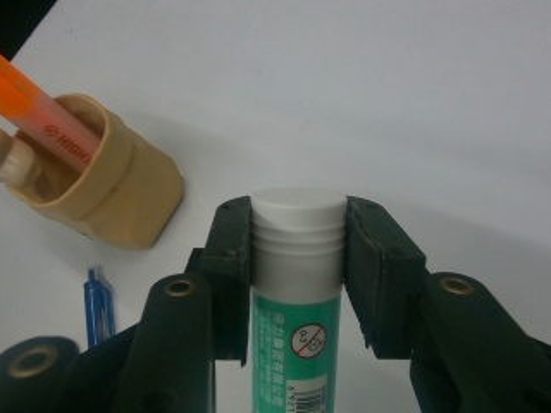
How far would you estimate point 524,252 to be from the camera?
169 millimetres

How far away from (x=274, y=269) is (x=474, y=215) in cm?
13.9

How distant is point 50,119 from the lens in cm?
20.0

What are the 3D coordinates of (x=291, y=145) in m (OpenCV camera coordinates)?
(0.010, -0.038, 0.235)

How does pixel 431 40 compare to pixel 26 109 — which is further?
pixel 431 40

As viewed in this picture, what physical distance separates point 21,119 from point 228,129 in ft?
0.398

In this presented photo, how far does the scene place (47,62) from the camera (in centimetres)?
38.1

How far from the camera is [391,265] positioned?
0.225ft

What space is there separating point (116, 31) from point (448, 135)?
323 millimetres

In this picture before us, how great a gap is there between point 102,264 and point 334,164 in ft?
0.551

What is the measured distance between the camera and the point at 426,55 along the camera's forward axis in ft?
0.745

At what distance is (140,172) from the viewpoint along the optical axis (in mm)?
206

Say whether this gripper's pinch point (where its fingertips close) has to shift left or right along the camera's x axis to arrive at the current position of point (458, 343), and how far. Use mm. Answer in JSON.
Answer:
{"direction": "right", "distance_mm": 21}

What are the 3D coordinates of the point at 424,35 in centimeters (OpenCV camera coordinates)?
(9.2, -10.6, 23.3)

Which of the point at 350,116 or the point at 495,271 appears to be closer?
the point at 495,271

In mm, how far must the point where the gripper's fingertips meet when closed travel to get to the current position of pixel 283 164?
124

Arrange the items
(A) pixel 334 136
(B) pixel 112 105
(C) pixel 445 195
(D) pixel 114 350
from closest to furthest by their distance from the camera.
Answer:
(D) pixel 114 350
(C) pixel 445 195
(A) pixel 334 136
(B) pixel 112 105

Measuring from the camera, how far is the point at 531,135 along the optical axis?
0.616 ft

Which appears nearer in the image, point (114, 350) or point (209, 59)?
point (114, 350)

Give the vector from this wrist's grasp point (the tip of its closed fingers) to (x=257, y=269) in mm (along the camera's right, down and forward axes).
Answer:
(-9, 8, -29)

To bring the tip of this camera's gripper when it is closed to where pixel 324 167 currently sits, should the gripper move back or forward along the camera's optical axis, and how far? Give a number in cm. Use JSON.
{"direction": "forward", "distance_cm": 10.8}

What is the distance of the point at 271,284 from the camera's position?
0.082m

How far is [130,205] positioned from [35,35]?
342 mm

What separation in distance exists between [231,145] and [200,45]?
0.363 ft

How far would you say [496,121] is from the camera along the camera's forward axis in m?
0.196

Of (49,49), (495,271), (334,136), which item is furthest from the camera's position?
(49,49)

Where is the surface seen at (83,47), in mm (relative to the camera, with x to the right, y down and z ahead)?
(-193, -161, 369)
